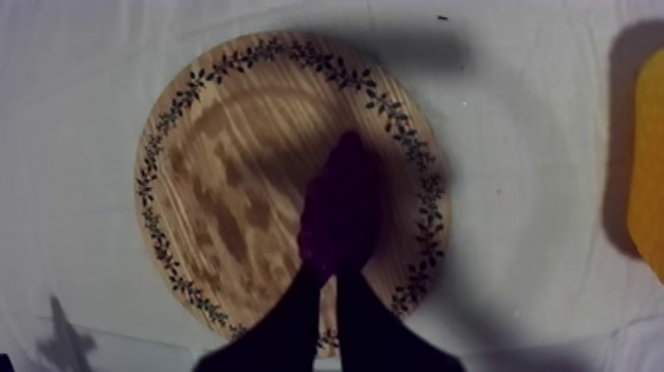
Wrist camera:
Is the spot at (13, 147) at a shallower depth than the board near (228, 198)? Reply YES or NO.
NO

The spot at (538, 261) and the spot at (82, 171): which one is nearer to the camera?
the spot at (538, 261)

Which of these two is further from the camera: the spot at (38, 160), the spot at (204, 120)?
the spot at (38, 160)

